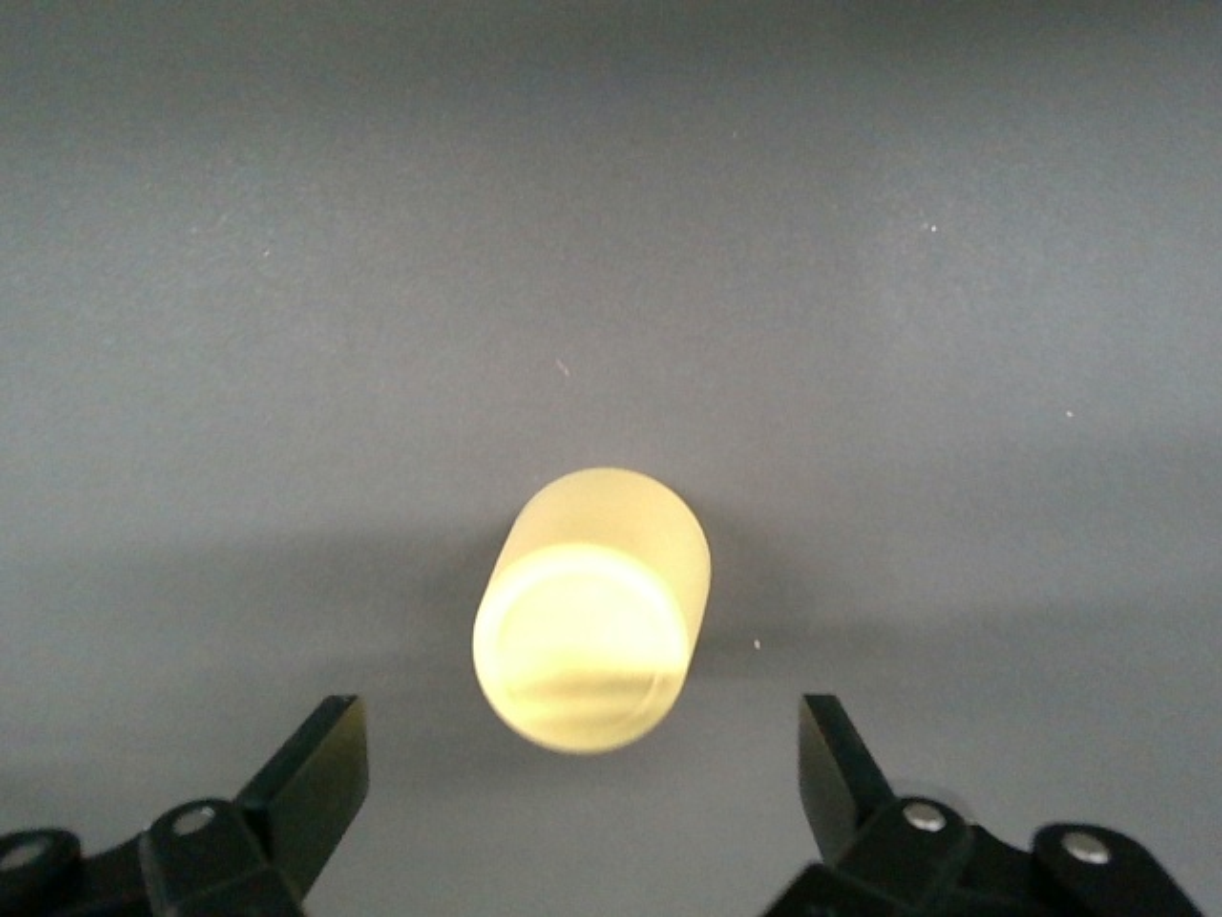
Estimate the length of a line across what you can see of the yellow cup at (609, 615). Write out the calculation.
Physical size ~ 5.7 cm
Edge pixels: (492, 576), (693, 643)
Size in the image = sqrt((693 - 492)**2 + (643 - 576)**2) = 212 px
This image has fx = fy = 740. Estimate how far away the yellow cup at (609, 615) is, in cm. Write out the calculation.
Depth = focal length * physical size / size in the image = 740 * 5.7 / 212 = 19.9 cm
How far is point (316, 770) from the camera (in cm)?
12.8
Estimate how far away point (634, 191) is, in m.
0.256
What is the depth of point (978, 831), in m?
0.105
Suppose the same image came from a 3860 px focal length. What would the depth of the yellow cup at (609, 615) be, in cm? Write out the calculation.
Depth = focal length * physical size / size in the image = 3860 * 5.7 / 212 = 103.8 cm
